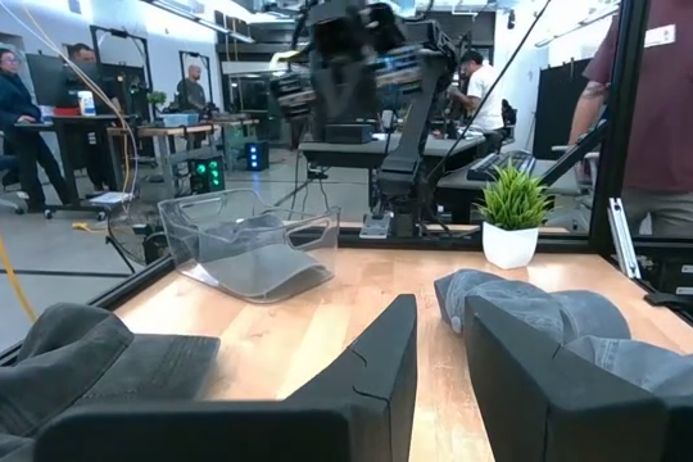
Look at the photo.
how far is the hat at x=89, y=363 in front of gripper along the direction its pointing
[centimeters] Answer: Something like 18.6 cm.
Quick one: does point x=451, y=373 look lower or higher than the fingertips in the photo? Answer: Point x=451, y=373 is lower in the photo.
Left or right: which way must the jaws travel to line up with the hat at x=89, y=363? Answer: From what I can see, left.
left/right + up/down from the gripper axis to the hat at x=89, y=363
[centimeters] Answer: Shift 26.5 cm to the left and 16.1 cm down.
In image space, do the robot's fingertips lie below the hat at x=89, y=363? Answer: No.
